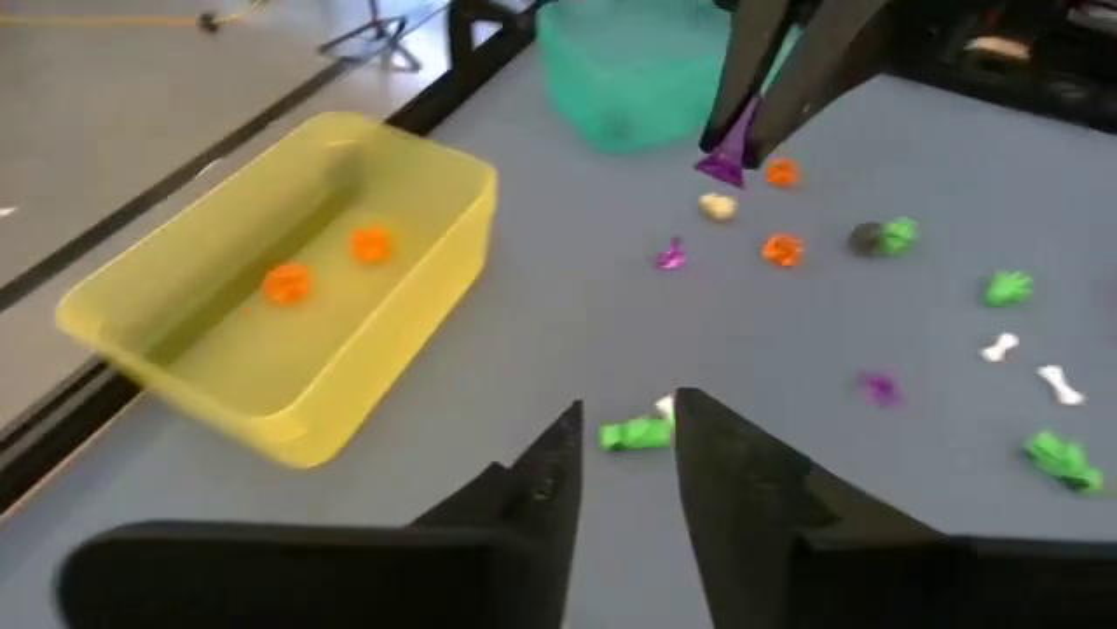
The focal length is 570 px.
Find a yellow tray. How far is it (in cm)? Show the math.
Position in the image: (281, 373)
Edges: (208, 193), (413, 355)
Span in pixels = sqrt((413 - 208)^2 + (355 - 193)^2) = 261 px
Physical span ≈ 13.5 cm
Depth = focal length * physical span / span in pixels = 570 * 13.5 / 261 = 29.5 cm
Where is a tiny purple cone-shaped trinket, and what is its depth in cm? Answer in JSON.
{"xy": [672, 259], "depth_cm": 37.5}
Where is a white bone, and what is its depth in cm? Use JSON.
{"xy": [1069, 395], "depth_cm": 32.7}
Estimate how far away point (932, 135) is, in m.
0.489
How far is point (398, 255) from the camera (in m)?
0.361
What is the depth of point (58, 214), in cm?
153.7
